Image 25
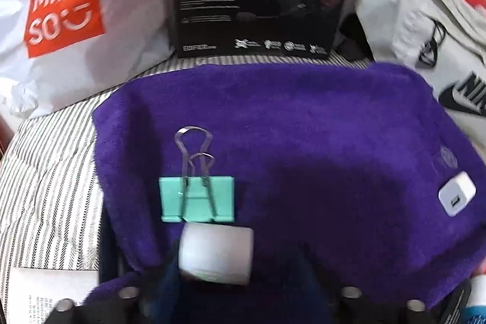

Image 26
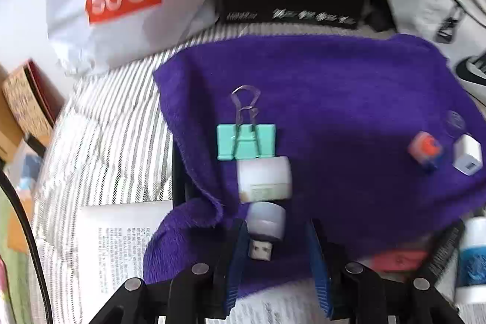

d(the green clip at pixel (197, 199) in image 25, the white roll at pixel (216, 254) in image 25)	3.9 cm
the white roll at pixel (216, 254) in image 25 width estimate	3.4 cm
